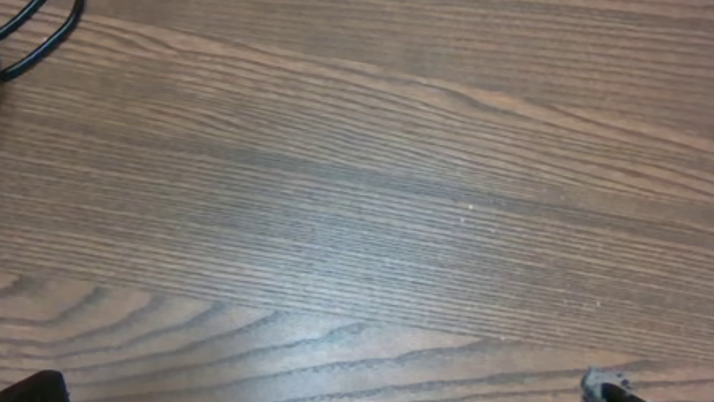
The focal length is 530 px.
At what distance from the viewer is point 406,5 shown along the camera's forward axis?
366 millimetres

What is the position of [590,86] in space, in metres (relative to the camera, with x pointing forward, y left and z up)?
(0.379, -0.164, 0.080)

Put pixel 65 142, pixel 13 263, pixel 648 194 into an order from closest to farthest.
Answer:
pixel 13 263 → pixel 65 142 → pixel 648 194

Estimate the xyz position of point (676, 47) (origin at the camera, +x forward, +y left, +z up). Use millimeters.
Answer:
(408, -240, 115)

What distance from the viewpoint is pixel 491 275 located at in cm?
31.7

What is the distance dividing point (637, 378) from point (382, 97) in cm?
23.1

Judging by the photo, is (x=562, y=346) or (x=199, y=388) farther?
(x=562, y=346)

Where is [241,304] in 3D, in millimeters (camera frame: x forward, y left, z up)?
(279, 63, -56)

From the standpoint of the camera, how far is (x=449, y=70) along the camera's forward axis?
0.357 metres

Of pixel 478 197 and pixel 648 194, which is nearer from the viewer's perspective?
pixel 478 197

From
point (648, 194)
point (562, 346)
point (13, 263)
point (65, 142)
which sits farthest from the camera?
point (648, 194)

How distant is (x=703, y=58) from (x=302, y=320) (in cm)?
36.2

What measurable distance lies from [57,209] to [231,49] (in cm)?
13.9

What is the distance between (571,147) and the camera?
1.176ft

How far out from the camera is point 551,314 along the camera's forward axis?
317 mm

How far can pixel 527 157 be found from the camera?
34.8cm

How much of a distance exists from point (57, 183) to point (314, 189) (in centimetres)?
14.1

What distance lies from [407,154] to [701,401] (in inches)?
9.19

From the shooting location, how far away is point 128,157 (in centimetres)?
29.1

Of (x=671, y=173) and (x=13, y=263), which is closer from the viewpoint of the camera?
(x=13, y=263)

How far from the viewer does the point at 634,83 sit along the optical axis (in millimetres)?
388

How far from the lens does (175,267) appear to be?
27.8cm

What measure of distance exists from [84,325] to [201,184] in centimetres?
9.6
